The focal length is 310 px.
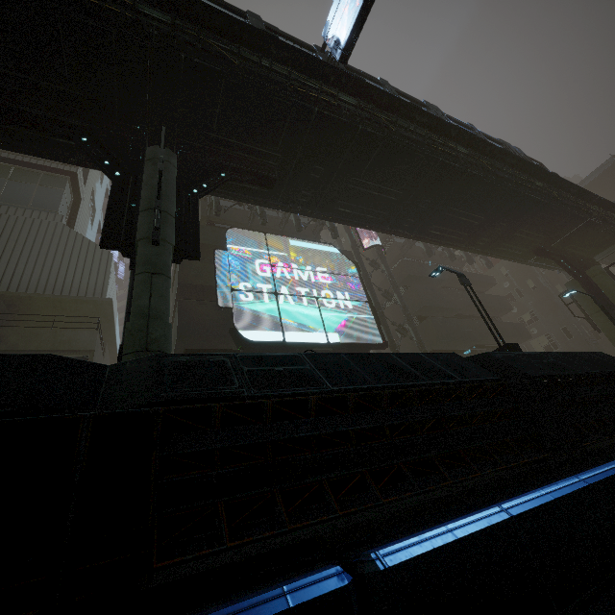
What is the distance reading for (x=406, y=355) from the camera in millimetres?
5141

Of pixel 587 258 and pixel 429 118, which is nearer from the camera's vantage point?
pixel 429 118

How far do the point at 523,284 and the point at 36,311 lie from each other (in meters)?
42.5

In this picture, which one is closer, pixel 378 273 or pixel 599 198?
pixel 599 198

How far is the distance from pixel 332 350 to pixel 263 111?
12.9 m

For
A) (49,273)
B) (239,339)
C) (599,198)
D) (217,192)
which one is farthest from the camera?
(599,198)

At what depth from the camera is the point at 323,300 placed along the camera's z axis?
18.5 m

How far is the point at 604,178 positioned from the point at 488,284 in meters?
31.3

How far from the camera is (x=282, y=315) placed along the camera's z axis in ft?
54.3

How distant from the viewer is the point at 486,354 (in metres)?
6.18

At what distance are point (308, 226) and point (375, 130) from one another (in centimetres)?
1315

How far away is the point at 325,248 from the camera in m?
21.5

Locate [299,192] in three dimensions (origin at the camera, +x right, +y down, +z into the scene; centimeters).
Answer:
(-34, -484, 1297)

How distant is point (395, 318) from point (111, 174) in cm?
2183

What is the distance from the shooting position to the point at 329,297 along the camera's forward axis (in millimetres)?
18844

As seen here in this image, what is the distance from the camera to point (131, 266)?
714cm

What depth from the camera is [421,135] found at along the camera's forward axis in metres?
12.3

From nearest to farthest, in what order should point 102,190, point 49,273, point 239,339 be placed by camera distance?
point 239,339, point 49,273, point 102,190

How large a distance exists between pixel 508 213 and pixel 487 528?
60.9ft

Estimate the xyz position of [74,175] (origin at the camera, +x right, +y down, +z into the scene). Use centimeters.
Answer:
(-1702, -965, 2245)

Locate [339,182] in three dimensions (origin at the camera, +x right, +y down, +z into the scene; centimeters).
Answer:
(135, -528, 1294)

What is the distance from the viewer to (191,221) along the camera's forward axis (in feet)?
28.2

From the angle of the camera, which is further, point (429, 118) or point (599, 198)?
point (599, 198)
